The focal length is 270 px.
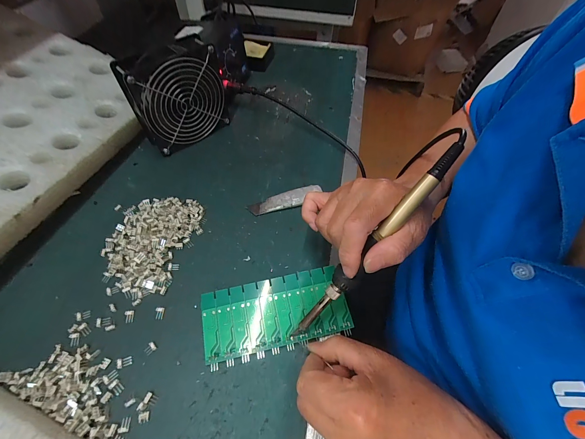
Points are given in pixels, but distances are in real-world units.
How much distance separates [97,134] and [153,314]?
24.0 cm

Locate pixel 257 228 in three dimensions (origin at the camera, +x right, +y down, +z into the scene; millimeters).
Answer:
(-42, 11, 326)

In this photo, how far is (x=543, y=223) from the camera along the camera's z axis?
182 mm

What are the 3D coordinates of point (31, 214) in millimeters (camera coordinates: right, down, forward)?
(-272, -6, 281)

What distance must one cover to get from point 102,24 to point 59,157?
0.499 metres

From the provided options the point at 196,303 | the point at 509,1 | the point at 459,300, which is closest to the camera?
the point at 459,300

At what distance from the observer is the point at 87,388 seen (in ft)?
0.748

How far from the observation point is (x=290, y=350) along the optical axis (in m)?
0.249

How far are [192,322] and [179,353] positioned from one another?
0.028 meters

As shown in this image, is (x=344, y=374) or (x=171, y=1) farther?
(x=171, y=1)

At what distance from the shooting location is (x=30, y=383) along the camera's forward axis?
0.226 meters

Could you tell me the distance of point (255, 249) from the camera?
1.017 feet

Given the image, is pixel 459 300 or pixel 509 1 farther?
pixel 509 1

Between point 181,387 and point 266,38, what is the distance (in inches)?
24.99

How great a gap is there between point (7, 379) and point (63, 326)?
0.051 m

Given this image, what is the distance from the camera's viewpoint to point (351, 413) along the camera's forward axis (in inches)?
6.64

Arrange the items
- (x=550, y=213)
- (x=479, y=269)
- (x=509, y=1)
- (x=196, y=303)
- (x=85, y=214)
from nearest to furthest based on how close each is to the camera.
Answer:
(x=550, y=213) → (x=479, y=269) → (x=196, y=303) → (x=85, y=214) → (x=509, y=1)

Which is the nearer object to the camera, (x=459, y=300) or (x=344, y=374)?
(x=344, y=374)

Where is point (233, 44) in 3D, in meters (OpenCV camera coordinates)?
(-0.095, -0.280, 0.431)

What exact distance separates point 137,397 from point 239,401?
8.6 centimetres

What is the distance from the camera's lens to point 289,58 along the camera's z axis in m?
0.559

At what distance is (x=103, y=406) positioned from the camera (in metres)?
0.222

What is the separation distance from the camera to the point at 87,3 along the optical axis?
0.568m
